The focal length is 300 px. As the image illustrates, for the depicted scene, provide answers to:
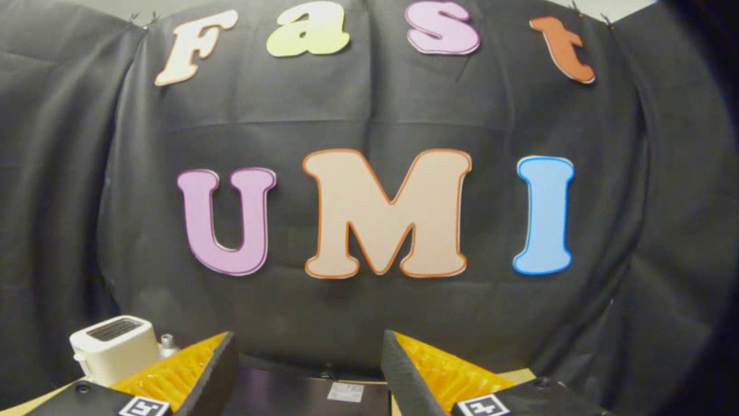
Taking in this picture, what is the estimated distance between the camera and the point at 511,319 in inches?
23.89

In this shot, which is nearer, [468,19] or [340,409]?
[340,409]

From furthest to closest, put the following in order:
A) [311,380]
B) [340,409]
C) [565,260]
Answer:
[565,260] > [311,380] > [340,409]

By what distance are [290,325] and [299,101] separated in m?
0.611

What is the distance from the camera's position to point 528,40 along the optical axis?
0.607 metres

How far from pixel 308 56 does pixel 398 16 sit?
0.920 ft

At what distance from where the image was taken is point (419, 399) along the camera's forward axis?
8.3cm

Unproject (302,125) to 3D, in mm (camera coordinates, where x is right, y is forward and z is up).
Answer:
(-145, 630, 213)

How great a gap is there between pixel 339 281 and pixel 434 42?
0.705m

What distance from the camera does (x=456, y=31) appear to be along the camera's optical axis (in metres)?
0.626

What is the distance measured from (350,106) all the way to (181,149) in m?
0.457

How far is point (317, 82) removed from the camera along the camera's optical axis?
635 mm

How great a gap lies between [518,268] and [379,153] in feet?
1.409

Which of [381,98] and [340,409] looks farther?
[381,98]

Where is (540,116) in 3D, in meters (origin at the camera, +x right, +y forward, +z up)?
(0.424, 0.604, 0.252)

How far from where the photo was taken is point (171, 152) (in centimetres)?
65.8

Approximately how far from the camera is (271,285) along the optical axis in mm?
642

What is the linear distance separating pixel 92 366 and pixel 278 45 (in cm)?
97.1

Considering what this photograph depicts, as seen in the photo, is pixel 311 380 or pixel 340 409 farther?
pixel 311 380

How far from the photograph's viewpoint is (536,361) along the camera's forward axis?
61.0cm

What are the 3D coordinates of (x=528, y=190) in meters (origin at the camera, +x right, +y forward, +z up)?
(0.364, 0.606, 0.047)

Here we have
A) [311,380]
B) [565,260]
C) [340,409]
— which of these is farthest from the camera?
[565,260]

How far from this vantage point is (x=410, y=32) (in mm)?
633
